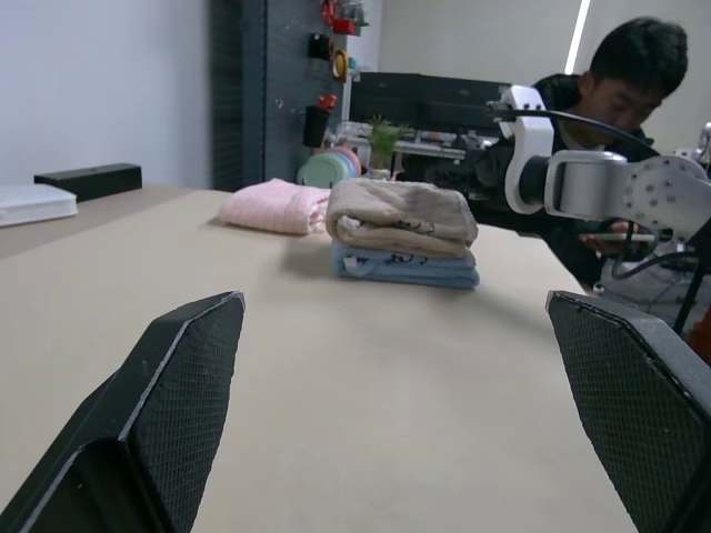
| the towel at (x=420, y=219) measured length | 15 cm. |
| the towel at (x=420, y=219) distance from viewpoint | 46 cm. |
